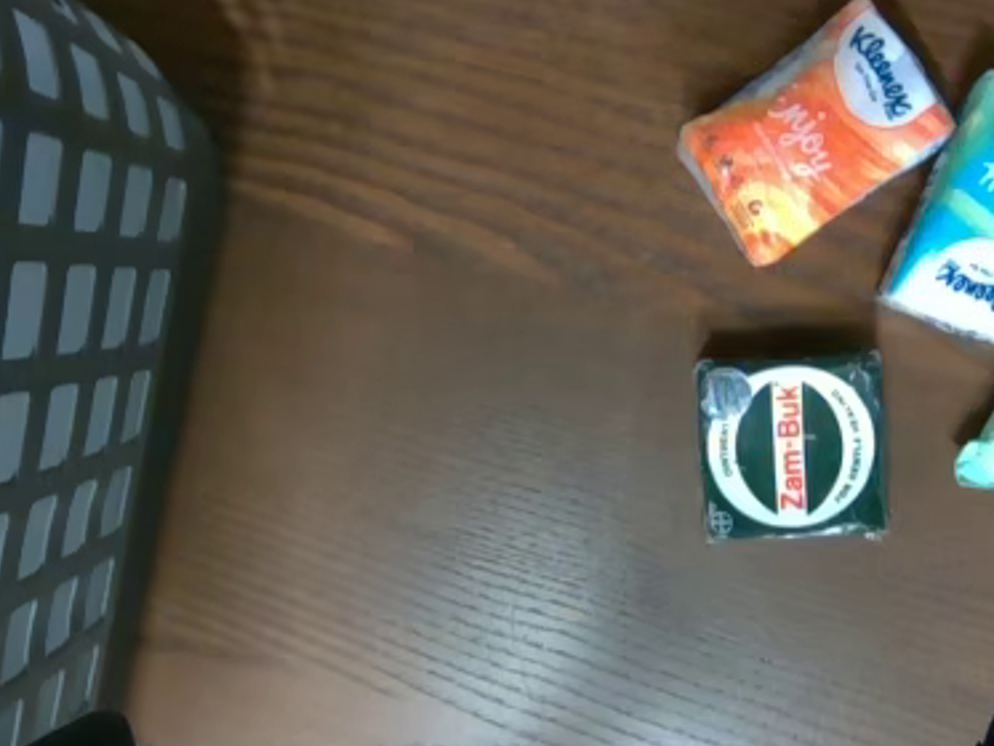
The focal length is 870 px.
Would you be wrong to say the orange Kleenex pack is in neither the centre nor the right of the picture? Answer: yes
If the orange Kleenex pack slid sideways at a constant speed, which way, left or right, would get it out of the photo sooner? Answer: right
